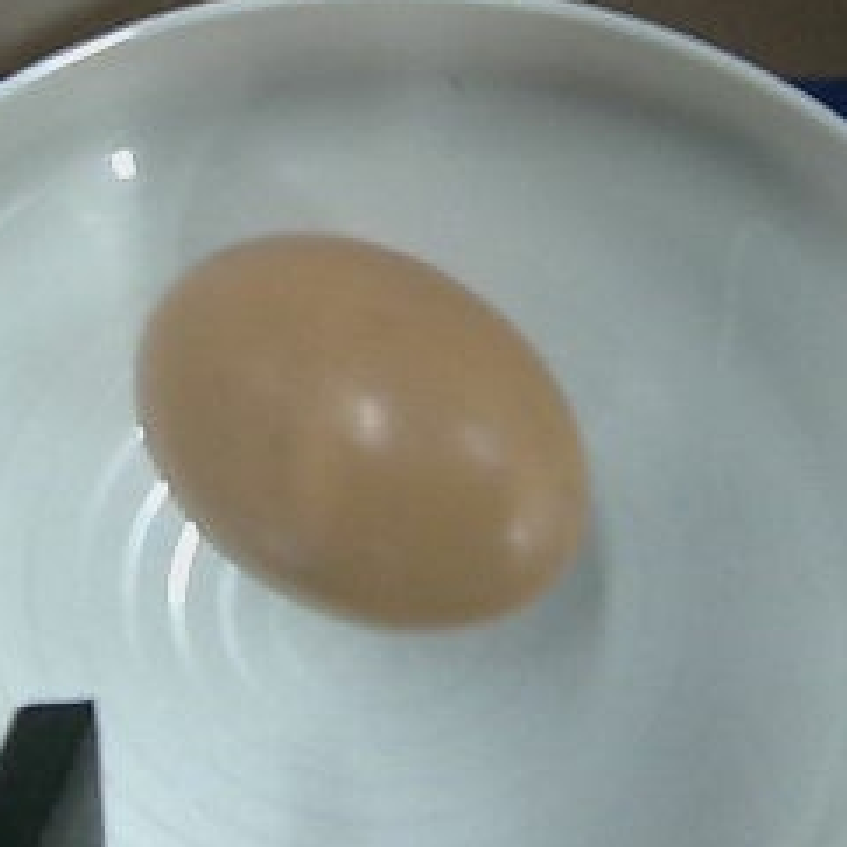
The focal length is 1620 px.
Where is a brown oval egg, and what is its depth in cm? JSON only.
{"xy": [358, 428], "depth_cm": 20.7}
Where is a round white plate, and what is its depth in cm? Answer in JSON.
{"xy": [614, 831], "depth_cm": 23.8}
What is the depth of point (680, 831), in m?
0.237
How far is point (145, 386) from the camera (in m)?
0.212
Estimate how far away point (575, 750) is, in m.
0.233
